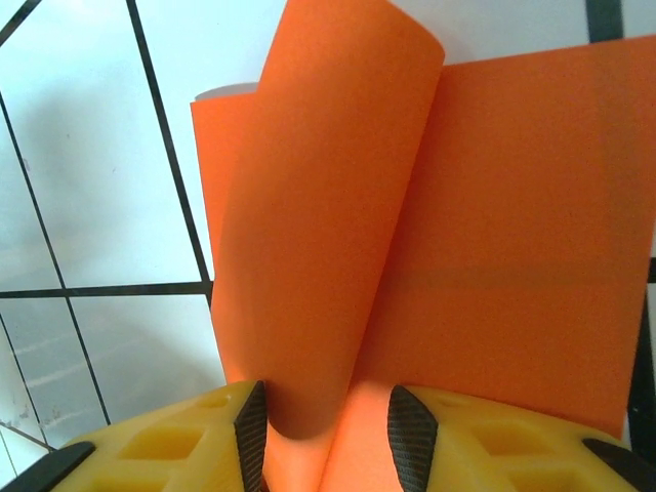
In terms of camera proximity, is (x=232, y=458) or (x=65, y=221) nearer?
(x=232, y=458)

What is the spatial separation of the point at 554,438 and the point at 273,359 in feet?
0.174

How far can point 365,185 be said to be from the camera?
67 mm

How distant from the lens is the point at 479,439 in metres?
0.072

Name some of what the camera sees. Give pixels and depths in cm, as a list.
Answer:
- paper (319, 226): 7.2 cm

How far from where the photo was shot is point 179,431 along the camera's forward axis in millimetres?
71

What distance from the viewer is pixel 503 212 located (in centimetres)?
6.1

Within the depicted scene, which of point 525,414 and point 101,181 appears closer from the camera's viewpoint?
point 525,414

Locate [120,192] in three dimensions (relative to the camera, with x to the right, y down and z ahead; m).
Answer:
(-0.061, -0.017, 0.119)

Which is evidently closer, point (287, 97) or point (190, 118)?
point (287, 97)

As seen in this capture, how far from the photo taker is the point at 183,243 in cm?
10.9

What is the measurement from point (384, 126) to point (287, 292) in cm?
3.6

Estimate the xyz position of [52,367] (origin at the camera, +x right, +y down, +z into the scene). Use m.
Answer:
(-0.131, 0.056, 0.191)

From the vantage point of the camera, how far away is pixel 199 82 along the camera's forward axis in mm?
90

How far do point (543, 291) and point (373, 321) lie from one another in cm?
3.1

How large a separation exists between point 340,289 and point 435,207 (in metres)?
0.023

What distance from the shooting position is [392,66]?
0.197ft

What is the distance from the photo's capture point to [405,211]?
0.070 meters
